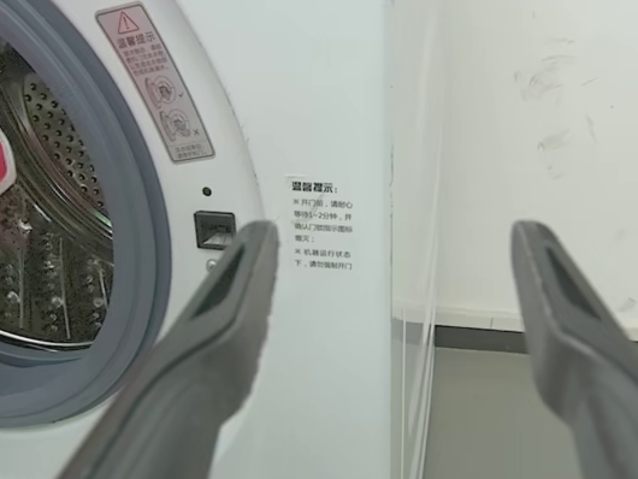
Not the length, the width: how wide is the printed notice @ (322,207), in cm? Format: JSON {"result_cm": 3.2}
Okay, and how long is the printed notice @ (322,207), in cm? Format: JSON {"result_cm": 4.7}
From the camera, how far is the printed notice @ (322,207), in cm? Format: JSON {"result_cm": 29.1}
